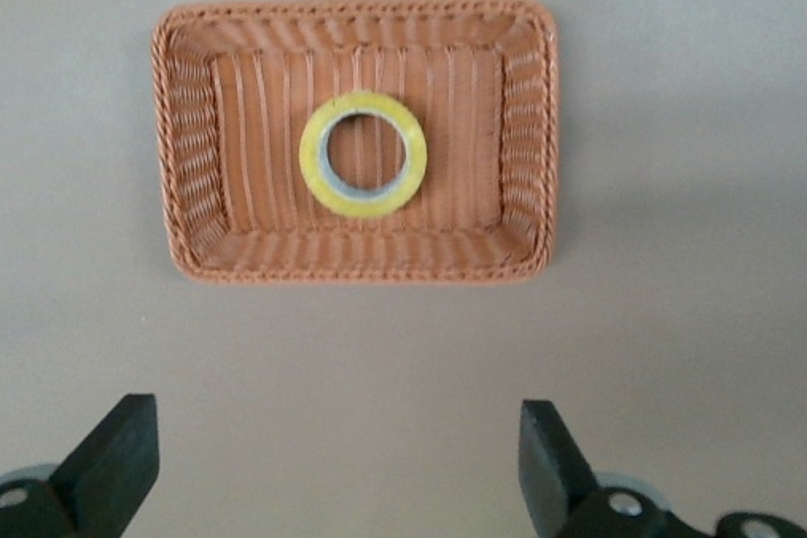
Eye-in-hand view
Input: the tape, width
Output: 11.2 centimetres
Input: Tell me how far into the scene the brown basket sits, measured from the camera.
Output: 58.3 centimetres
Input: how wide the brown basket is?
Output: 24.4 centimetres
